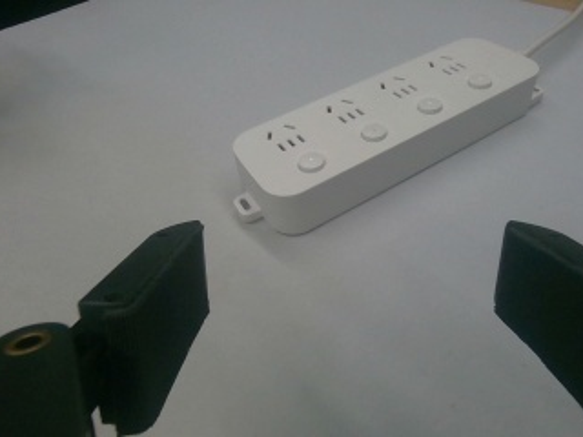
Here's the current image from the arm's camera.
How much length does the power strip have?
(A) 11.2 centimetres (B) 5.9 centimetres (C) 3.1 centimetres (D) 21.3 centimetres

(D) 21.3 centimetres

What's the camera's distance to the power strip?
(A) 21.9 centimetres (B) 9.6 centimetres (C) 14.5 centimetres

(A) 21.9 centimetres

